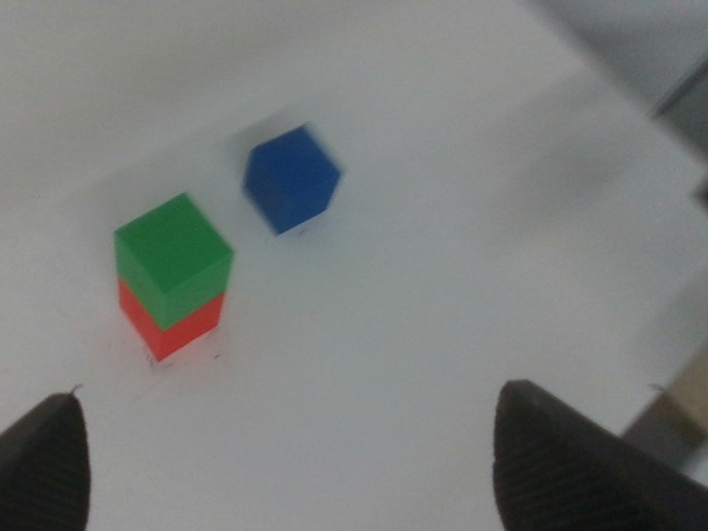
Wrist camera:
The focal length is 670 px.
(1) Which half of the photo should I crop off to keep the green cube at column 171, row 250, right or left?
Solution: right
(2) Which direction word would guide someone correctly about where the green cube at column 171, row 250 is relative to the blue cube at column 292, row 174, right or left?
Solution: left
